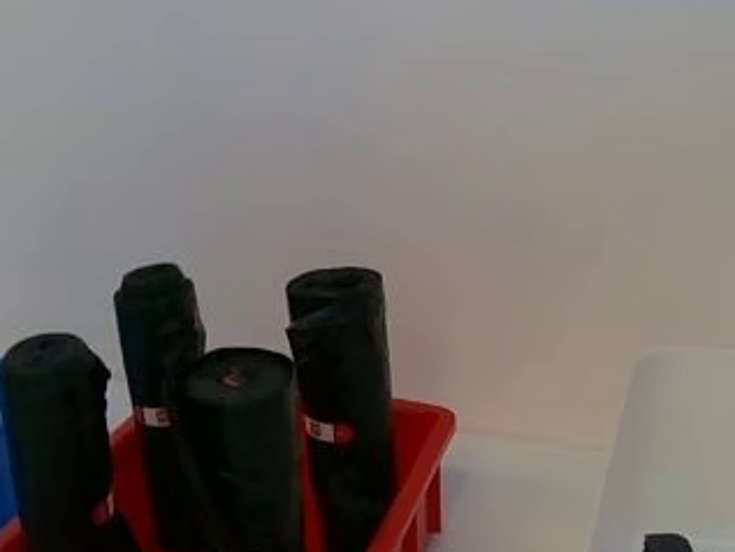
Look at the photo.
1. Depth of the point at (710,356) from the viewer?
46.0 cm
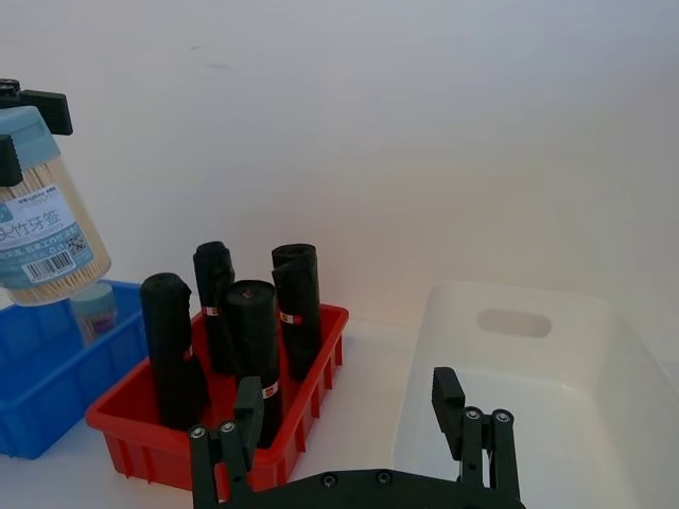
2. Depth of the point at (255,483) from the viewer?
33.2 cm
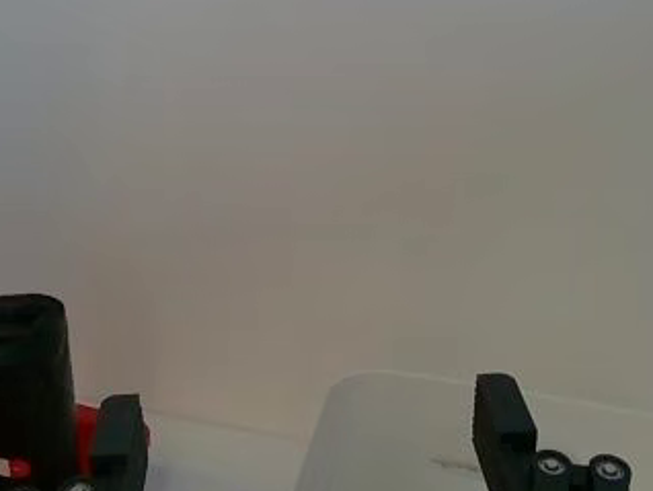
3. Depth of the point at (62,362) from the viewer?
37.8 cm
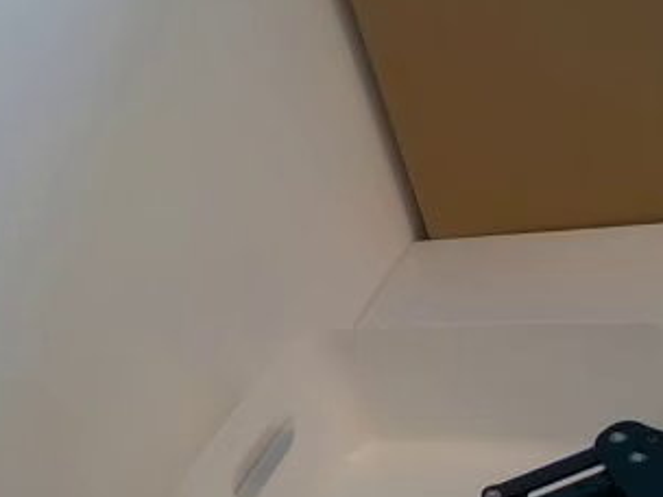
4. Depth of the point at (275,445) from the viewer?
63.2 cm
